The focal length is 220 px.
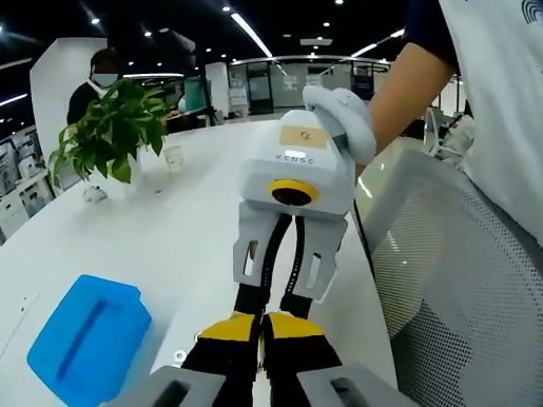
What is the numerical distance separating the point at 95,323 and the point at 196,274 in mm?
172

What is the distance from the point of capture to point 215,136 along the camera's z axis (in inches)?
48.39

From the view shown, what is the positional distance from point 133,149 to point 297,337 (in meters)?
0.590

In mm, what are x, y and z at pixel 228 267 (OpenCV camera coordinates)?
(-61, 91, 304)

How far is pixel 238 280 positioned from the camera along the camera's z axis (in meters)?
0.157

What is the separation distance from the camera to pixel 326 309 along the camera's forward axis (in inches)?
9.03

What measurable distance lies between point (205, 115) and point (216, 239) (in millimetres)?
1618

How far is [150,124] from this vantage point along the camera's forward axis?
47.7 cm

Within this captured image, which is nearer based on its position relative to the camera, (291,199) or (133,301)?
(291,199)

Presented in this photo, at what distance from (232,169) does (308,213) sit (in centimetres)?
54.9

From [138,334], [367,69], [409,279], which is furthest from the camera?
[367,69]

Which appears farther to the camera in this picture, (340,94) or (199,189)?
(199,189)

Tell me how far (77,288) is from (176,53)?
193.2 cm

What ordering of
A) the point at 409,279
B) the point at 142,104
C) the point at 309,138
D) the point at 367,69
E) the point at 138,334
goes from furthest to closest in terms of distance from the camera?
the point at 367,69, the point at 142,104, the point at 409,279, the point at 138,334, the point at 309,138

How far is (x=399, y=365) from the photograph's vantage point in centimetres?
17.3

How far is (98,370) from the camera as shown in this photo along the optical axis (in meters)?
0.136

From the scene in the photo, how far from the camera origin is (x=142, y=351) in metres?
0.177

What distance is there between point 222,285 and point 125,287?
0.126m

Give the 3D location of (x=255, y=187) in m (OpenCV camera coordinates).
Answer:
(-0.009, -0.009, 0.127)

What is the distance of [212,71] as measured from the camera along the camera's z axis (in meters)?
5.501

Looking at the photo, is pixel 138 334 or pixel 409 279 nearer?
pixel 138 334

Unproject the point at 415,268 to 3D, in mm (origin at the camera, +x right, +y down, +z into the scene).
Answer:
(186, 80, 232)

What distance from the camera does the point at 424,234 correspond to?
235 mm
